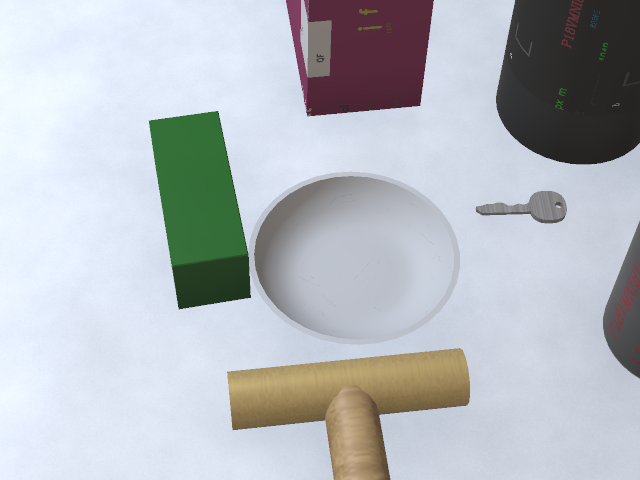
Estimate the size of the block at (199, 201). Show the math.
Physical size ~ 10.1 cm
Endpoints: (186, 115), (216, 302)
Size in the image = sqrt((216 - 186)**2 + (302 - 115)**2) = 189 px
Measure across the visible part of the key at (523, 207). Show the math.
Physical size ~ 4.8 cm
Endpoints: (476, 207), (566, 207)
Size in the image = 566 - 476 = 90 px
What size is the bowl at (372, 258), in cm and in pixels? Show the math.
Physical size ~ 10.4 cm
Endpoints: (249, 258), (459, 258)
Size in the image = 459 - 249 = 210 px
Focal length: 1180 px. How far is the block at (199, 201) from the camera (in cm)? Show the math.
Distance from the camera = focal length * physical size / size in the image = 1180 * 10.1 / 189 = 63.1 cm
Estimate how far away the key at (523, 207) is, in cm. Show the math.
Distance from the camera = focal length * physical size / size in the image = 1180 * 4.8 / 90 = 62.9 cm
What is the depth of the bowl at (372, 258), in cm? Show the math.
Distance from the camera = focal length * physical size / size in the image = 1180 * 10.4 / 210 = 58.4 cm
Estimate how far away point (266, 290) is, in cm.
57.3
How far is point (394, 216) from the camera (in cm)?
61.3
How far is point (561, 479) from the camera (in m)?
0.54
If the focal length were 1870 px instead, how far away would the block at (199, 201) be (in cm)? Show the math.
Distance from the camera = focal length * physical size / size in the image = 1870 * 10.1 / 189 = 99.9 cm
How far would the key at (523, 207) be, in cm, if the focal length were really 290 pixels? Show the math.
Distance from the camera = focal length * physical size / size in the image = 290 * 4.8 / 90 = 15.5 cm
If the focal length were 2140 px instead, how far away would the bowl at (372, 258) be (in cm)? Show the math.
Distance from the camera = focal length * physical size / size in the image = 2140 * 10.4 / 210 = 106.0 cm
